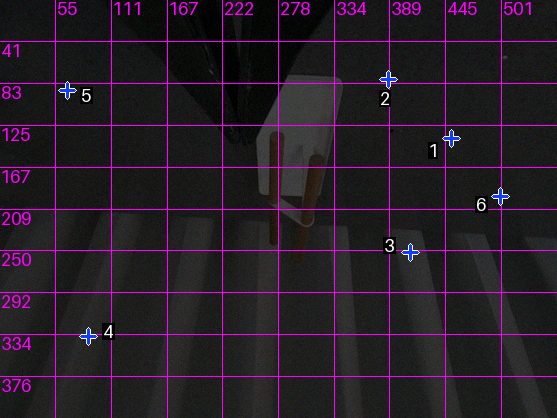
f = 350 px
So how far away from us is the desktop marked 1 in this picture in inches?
about 19.4 inches
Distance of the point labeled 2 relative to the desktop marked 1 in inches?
about 6.0 inches
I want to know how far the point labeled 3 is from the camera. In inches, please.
about 27.7 inches
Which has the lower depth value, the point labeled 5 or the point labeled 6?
the point labeled 5
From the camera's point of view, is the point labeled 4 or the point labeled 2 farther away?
the point labeled 4
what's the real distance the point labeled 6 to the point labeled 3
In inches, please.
about 7.6 inches
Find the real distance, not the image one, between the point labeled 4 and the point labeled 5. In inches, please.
about 16.0 inches
